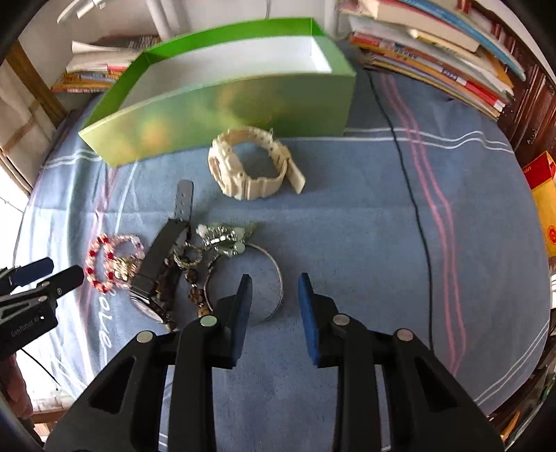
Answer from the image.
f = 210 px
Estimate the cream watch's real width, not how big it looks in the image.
about 2.7 inches
